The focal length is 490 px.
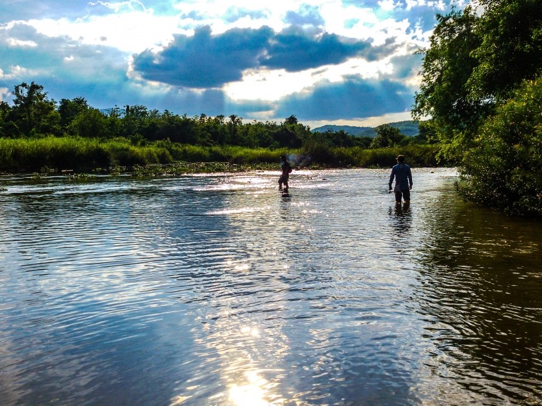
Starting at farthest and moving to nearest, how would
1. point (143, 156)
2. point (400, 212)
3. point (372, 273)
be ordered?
point (143, 156), point (400, 212), point (372, 273)

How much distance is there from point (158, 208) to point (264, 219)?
638cm

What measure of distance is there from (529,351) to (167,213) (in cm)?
1613

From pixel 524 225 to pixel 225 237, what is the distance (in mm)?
9765

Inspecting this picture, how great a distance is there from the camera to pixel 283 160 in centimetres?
3023

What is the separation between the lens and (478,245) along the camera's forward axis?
40.5 ft

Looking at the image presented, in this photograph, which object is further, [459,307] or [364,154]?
[364,154]

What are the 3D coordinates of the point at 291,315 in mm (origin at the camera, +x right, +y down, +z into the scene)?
(297, 1625, 7072)

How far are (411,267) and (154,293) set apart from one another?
5.13 meters

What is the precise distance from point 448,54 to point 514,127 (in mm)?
14287

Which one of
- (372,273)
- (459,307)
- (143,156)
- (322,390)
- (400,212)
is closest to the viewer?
(322,390)

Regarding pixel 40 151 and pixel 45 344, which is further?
pixel 40 151

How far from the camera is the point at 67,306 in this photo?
7.66 meters

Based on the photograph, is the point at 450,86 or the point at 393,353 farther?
the point at 450,86

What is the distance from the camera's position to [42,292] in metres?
8.43

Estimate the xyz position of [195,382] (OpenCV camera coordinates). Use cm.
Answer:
(-77, 185, 505)

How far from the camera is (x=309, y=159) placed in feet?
259

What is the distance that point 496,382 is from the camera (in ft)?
16.2

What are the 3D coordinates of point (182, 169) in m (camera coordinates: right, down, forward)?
(-11.49, -4.34, 63.67)

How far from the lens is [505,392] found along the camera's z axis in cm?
475

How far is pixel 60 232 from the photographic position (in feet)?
49.7

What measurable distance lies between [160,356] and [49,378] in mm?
1170

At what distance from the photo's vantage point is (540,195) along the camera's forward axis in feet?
53.1
